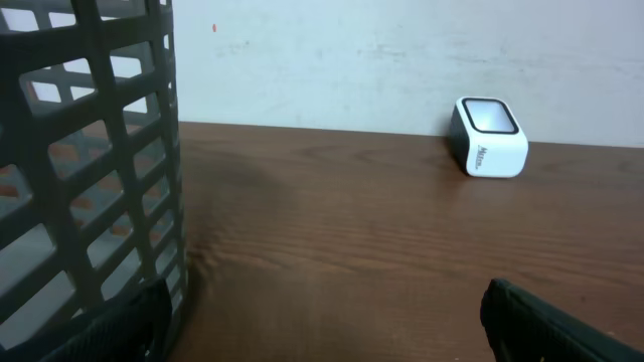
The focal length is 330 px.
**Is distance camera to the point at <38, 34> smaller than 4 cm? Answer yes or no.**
No.

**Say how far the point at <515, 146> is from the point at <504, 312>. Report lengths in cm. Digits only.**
44.3

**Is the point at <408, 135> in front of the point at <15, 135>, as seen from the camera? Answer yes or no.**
No.

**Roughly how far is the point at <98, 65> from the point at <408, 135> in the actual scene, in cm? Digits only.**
54.4

